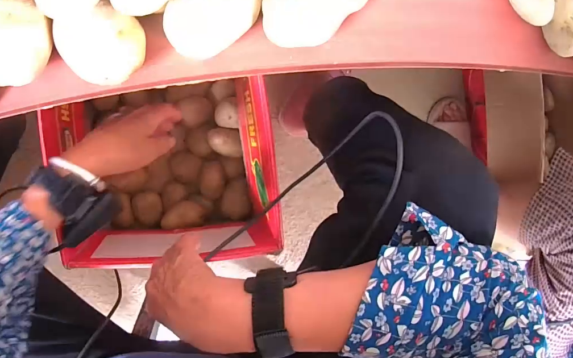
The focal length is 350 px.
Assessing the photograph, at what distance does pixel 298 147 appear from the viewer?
25.63 inches

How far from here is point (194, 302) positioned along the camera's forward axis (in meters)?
0.23

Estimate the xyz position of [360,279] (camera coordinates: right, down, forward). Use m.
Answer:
(0.048, 0.061, 0.208)

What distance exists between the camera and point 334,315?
0.21 metres

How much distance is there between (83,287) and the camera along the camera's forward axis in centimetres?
67.5

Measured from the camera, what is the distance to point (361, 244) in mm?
274

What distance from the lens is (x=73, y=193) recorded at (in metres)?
0.25

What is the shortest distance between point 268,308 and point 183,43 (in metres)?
0.18

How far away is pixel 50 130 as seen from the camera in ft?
1.14

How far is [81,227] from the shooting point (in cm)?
28.9

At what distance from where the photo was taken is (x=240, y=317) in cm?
21.0

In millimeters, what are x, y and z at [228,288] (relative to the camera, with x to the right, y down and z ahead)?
(-37, 73, 224)

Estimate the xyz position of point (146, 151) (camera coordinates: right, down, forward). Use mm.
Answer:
(-134, -27, 316)
